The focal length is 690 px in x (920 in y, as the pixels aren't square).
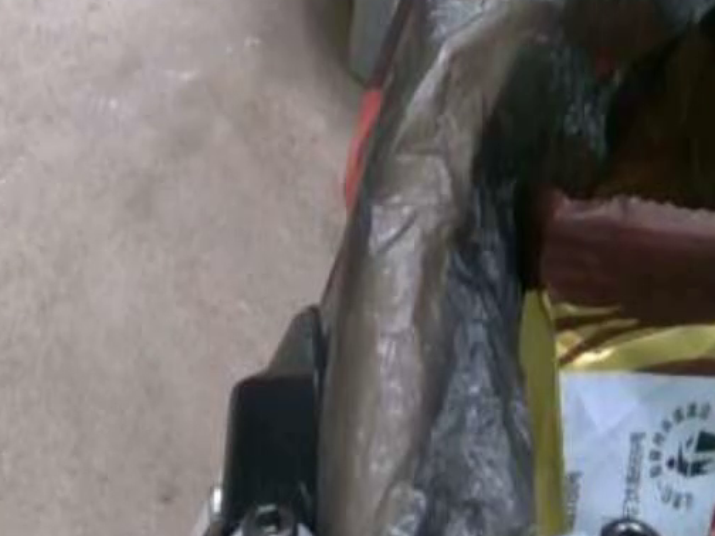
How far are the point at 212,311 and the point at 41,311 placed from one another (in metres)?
0.131

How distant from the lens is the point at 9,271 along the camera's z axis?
51.8 cm

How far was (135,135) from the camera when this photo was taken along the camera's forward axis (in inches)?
25.07

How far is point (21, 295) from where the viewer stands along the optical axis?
1.670ft

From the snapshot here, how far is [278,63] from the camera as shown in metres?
0.750

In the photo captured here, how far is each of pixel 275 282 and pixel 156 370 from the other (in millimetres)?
120

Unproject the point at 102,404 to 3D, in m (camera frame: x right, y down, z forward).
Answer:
(-0.183, 0.073, 0.475)

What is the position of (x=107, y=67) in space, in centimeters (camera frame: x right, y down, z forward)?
(-25.2, -15.1, 68.3)

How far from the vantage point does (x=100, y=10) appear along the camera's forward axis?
735 mm

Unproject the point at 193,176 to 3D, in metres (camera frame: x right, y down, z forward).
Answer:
(-0.150, -0.062, 0.625)

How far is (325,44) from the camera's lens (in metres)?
0.789

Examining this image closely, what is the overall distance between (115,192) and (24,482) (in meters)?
0.226

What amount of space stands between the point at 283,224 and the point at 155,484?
226mm

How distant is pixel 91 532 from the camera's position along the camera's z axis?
16.66 inches

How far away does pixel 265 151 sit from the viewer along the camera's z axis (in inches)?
26.29

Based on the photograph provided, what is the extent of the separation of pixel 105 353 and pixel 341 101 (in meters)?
0.343

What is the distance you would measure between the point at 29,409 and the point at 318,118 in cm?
36.7

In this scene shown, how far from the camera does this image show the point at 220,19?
0.773 meters
